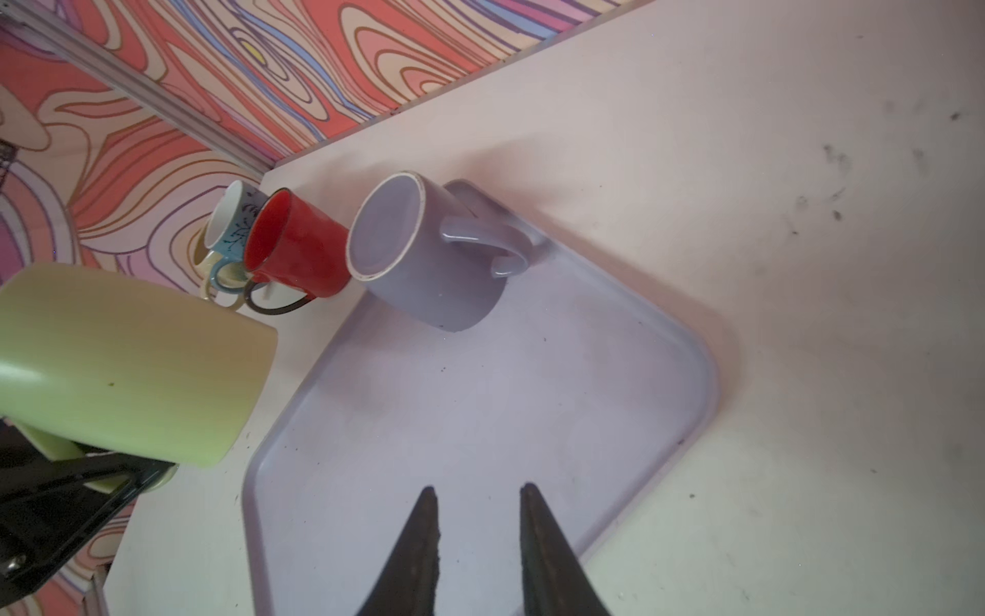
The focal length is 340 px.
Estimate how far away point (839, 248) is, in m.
0.158
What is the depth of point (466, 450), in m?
0.235
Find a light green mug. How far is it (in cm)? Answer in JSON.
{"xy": [135, 368], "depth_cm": 16.2}
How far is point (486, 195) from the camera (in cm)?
28.4
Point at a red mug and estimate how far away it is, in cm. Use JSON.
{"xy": [295, 242], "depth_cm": 33.4}
